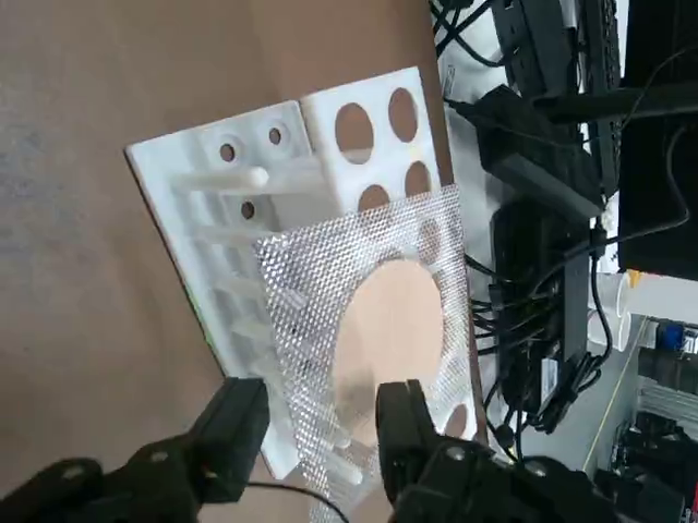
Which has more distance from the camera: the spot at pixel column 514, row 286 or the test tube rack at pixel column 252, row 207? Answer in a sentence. Between the spot at pixel column 514, row 286 and the test tube rack at pixel column 252, row 207, the one that lies farther from the camera is the spot at pixel column 514, row 286.
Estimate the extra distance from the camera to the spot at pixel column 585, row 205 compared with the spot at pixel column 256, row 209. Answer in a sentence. Taking the spot at pixel column 256, row 209 as the reference, the spot at pixel column 585, row 205 is farther away by 0.216 m.
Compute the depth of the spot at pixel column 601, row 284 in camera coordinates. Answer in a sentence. The distance from the camera to the spot at pixel column 601, row 284 is 0.650 m.
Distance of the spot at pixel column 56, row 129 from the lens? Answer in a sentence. Measured from the camera, the spot at pixel column 56, row 129 is 0.172 m away.
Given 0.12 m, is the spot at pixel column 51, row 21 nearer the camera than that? No.
